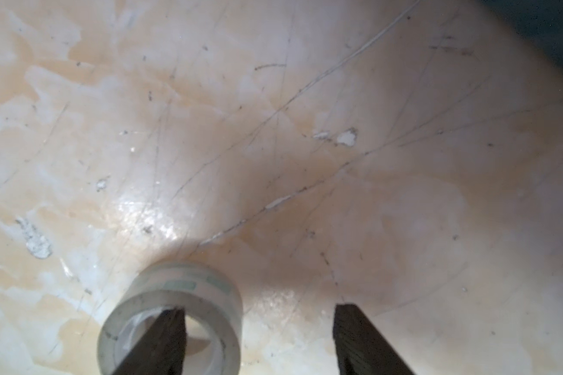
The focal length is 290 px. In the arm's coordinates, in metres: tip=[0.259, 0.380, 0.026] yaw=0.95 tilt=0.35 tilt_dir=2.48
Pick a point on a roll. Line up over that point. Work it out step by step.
Roll: at (189, 286)
Spot straight below the gripper: (254, 300)
Offset right in the picture ≈ -0.022 m
Offset up in the picture ≈ 0.013 m
Picture right, in the arm's axes = (cos(yaw), sin(yaw)) = (cos(0.95), sin(0.95)) = (0.582, 0.813)
Picture up, in the arm's axes = (-sin(yaw), cos(yaw)) = (-0.813, 0.582)
Move = offset right × picture right + offset up × picture up = -0.022 × (0.582, 0.813) + 0.013 × (-0.813, 0.582) = (-0.023, -0.010) m
New position = tip + move = (0.259, 0.380) + (-0.023, -0.010) = (0.236, 0.370) m
Length of the move = √((-0.023)² + (-0.010)²) = 0.025 m
Lined up already (within 0.02 m)? 0.025 ≥ 0.02, so no
